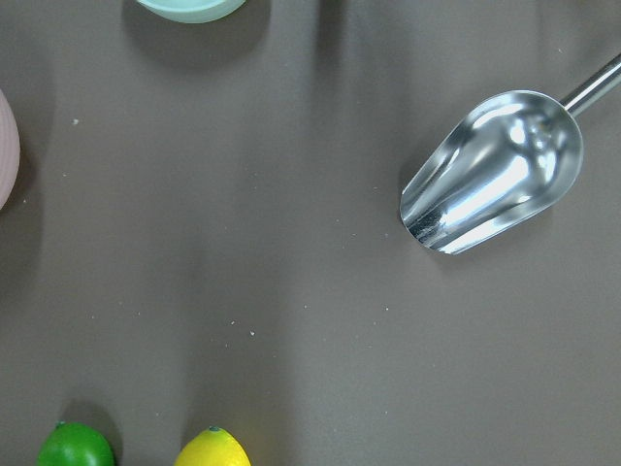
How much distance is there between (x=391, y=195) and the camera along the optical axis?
0.394 m

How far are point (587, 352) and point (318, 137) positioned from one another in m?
0.297

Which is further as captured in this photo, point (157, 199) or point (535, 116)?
point (157, 199)

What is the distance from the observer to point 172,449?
1.270 feet

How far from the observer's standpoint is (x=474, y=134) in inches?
14.39

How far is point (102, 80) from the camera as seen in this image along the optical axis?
40.5 cm

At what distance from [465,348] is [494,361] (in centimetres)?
2.7

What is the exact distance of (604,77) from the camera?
34.4cm

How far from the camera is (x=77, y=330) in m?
0.394

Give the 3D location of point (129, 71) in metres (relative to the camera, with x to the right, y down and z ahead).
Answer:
(-0.165, -0.145, 0.405)

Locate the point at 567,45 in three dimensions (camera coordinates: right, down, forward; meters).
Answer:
(0.227, -0.166, 0.397)

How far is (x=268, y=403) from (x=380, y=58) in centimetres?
31.9

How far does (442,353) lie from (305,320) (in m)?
0.122

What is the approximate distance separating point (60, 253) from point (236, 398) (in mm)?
201

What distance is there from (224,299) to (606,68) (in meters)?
0.360

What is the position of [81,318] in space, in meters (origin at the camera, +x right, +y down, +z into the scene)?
(-0.202, 0.077, 0.395)

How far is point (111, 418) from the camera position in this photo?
0.390 m

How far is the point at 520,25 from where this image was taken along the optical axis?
399 millimetres

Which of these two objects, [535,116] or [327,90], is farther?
[327,90]

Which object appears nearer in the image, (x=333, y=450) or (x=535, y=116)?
(x=535, y=116)

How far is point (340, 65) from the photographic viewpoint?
40.1cm
